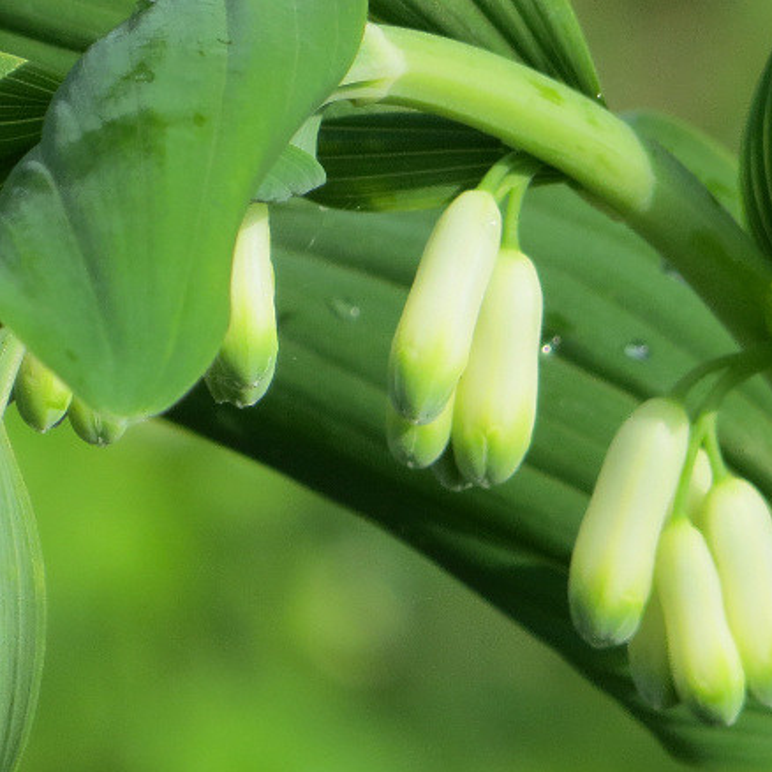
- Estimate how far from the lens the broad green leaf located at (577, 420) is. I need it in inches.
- roughly 6.3 inches
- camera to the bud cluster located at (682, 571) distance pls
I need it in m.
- roughly 0.133 meters
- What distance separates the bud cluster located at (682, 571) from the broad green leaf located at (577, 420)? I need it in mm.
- roughly 29 millimeters
